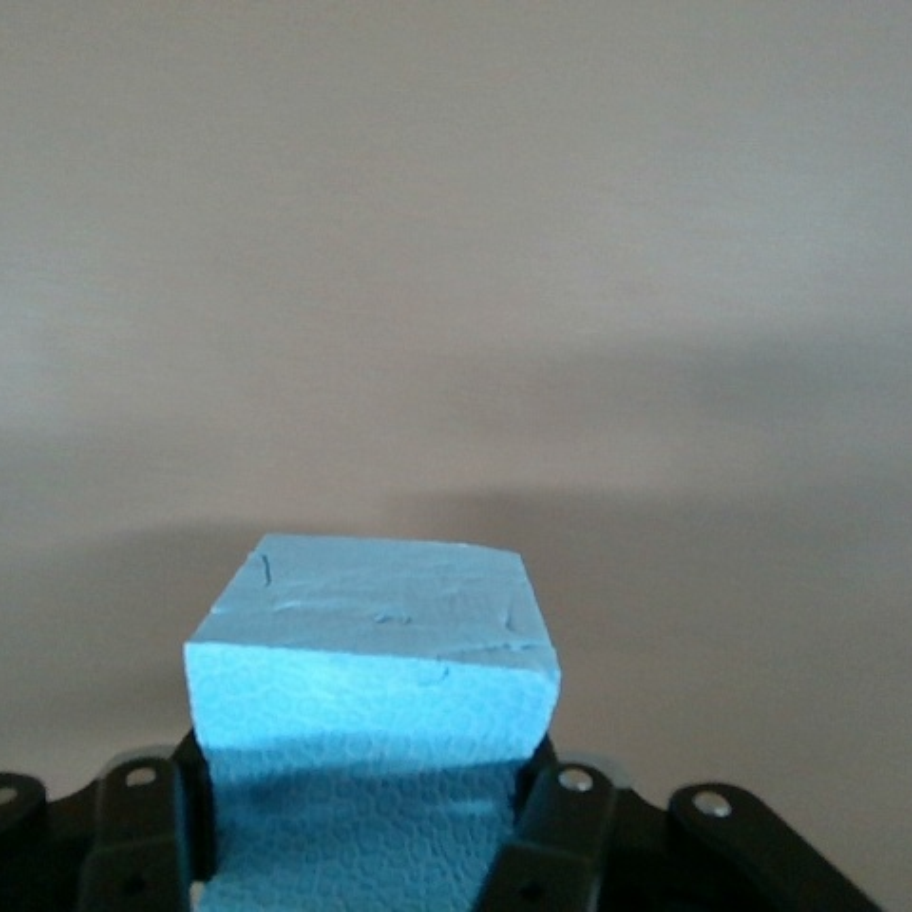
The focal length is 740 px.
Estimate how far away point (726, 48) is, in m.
0.25
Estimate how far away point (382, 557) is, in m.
0.15
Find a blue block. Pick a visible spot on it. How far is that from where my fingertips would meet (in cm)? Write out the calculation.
Where the fingertips would meet: at (377, 742), depth ≈ 16.4 cm
Blue block: at (373, 679), depth ≈ 11.8 cm
Ahead = object depth - fingertip depth = 11.8 - 16.4 = -4.6 cm
Right of the fingertips ≈ 0.2 cm
Down from the fingertips ≈ -2.8 cm
Distance = √(ahead² + right² + down²) = √((-4.6)² + 0.2² + (-2.8)²) = 5.4 cm
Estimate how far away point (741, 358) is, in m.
0.26
